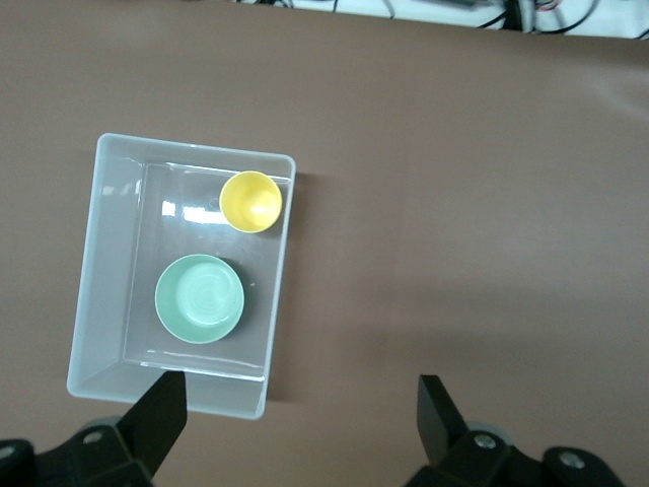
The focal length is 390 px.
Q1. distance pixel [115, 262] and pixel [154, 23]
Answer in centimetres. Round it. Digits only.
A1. 35

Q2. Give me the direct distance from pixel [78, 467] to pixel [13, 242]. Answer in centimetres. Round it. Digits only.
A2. 62

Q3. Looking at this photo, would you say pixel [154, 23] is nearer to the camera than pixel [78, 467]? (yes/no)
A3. no

